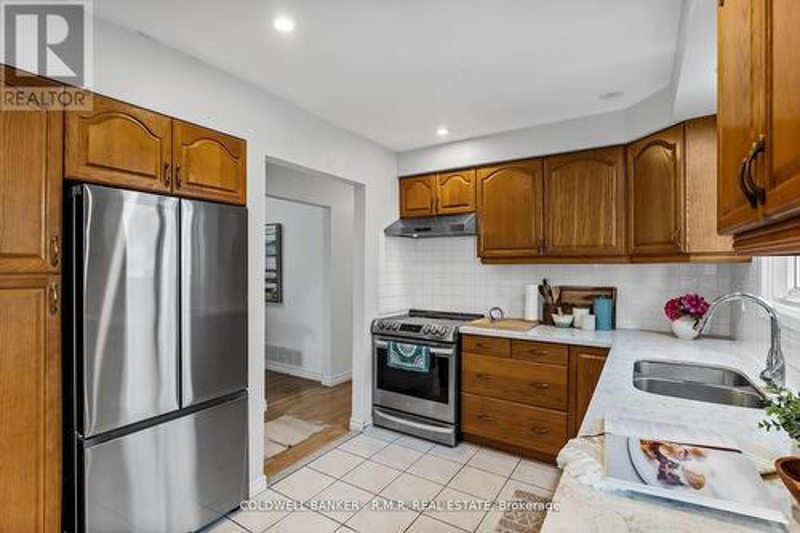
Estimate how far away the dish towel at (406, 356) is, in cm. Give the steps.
Opposite edges: (387, 353), (430, 359)
Physical size ~ 35.3 cm
Size in pixels = sqrt((430 - 387)**2 + (359 - 353)**2) = 43 px
Focal length ~ 390 px
Distance from the camera = focal length * physical size / size in pixels = 390 * 35.3 / 43 = 320.2 cm
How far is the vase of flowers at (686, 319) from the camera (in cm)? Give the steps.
Opposite edges: (663, 308), (709, 308)
Physical size ~ 30.3 cm
Size in pixels = 709 - 663 = 46 px
Distance from the camera = focal length * physical size / size in pixels = 390 * 30.3 / 46 = 256.9 cm
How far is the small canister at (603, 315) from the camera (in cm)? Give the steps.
Opposite edges: (604, 294), (604, 331)
Physical size ~ 27.8 cm
Size in pixels = 331 - 294 = 37 px
Distance from the camera = focal length * physical size / size in pixels = 390 * 27.8 / 37 = 293.0 cm
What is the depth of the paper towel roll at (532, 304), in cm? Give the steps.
Opposite edges: (532, 283), (532, 321)
Physical size ~ 31.2 cm
Size in pixels = 321 - 283 = 38 px
Distance from the camera = focal length * physical size / size in pixels = 390 * 31.2 / 38 = 320.2 cm
